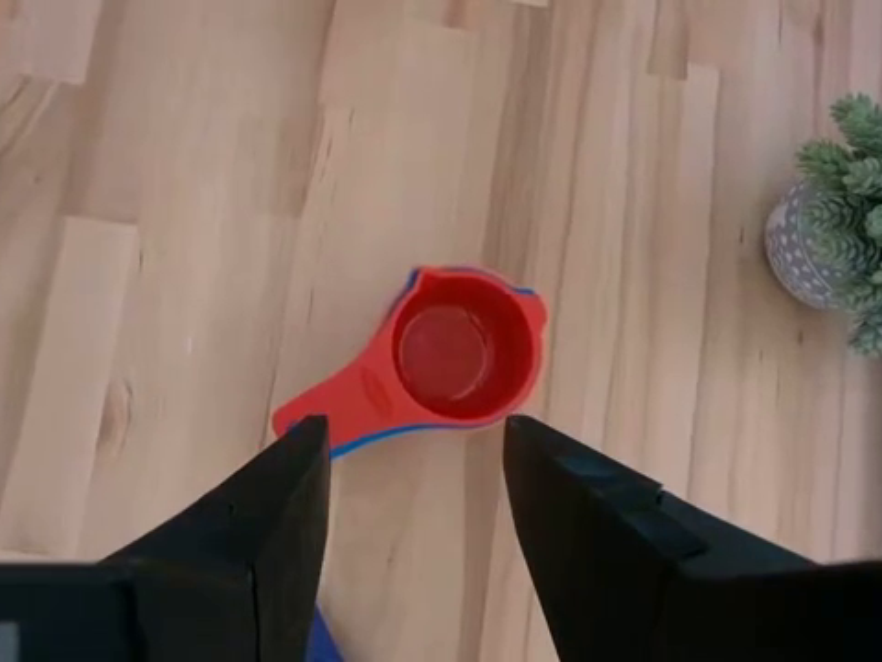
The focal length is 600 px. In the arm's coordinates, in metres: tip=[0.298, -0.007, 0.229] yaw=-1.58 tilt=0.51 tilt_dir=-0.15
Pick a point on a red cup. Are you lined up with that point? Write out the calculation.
Red cup: at (463, 359)
Spot straight below the gripper: (359, 426)
Error right in the picture ~ 0.063 m
Error up in the picture ~ 0.039 m
Picture right, in the arm's axes = (cos(yaw), sin(yaw)) = (cos(-1.58), sin(-1.58)) = (-0.009, -1.000)
Picture up, in the arm's axes = (-sin(yaw), cos(yaw)) = (1.000, -0.009)
Move = error right * picture right + error up * picture up = 0.063 * (-0.009, -1.000) + 0.039 * (1.000, -0.009) = (0.038, -0.063) m
Target = tip + move = (0.298, -0.007) + (0.038, -0.063) = (0.336, -0.070) m
Length of the move = sqrt(0.038**2 + (-0.063)**2) = 0.074 m
Lined up (within 0.02 m)? 0.074 >= 0.02, so no
